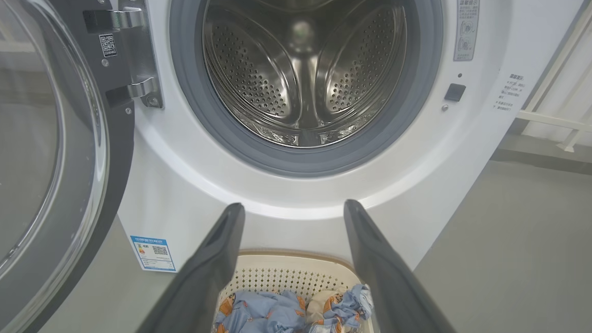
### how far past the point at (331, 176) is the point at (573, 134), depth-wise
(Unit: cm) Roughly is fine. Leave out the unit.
88

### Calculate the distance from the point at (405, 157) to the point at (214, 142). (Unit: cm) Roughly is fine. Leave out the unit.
29

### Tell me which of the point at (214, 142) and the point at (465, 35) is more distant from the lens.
point at (214, 142)

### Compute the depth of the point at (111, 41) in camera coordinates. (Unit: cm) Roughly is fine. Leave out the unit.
24

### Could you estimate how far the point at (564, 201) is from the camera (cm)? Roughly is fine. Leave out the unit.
97

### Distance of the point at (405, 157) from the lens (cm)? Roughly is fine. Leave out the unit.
39

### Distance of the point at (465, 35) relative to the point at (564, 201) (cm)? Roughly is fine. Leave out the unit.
115

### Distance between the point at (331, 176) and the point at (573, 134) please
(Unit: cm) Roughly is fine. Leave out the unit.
170

